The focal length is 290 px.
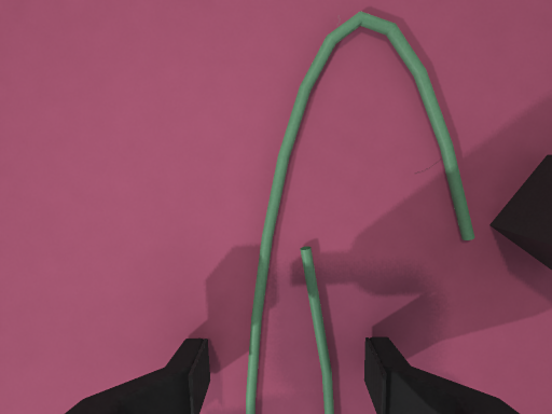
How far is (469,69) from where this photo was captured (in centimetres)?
9.7

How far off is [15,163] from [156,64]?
62mm

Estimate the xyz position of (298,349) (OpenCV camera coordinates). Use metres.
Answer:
(0.009, 0.058, 0.115)

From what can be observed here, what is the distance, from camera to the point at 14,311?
112 millimetres

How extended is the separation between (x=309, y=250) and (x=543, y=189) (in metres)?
0.081

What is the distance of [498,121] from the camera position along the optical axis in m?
0.100

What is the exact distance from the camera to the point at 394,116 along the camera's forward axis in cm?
10.0

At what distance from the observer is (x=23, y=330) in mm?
113

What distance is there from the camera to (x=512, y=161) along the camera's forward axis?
0.103 meters

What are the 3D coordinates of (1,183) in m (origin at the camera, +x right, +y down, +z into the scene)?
(-0.099, -0.008, 0.103)

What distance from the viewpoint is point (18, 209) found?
0.344 feet

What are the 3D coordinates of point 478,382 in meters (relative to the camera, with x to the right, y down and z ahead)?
(0.084, 0.073, 0.118)

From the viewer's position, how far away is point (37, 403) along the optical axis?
0.119 metres

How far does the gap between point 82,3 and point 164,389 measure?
0.128 meters

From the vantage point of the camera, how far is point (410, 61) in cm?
9.4
